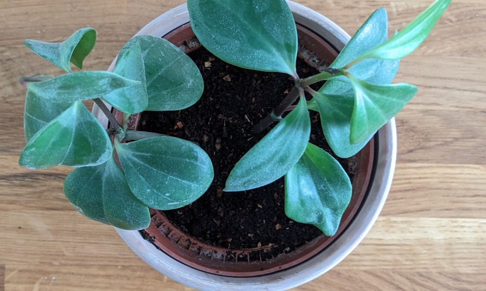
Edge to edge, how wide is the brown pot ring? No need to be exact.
I'd put it at 126mm.
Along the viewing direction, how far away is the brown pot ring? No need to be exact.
About 275mm from the camera.
